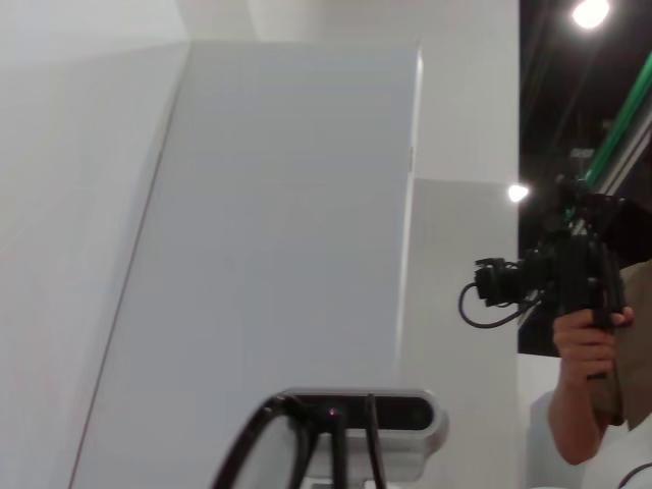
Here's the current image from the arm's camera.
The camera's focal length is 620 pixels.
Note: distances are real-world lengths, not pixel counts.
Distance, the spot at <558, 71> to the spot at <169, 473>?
roughly 12.2 feet

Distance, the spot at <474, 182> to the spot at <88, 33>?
roughly 4.7 feet

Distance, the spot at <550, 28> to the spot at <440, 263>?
roughly 7.6 feet

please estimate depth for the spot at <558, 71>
12.5 feet or so.

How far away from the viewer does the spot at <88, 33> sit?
Somewhere near 2.4 feet.

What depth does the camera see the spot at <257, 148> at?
About 3.0 feet from the camera.

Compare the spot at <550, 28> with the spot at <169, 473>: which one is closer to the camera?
Going with the spot at <169, 473>.

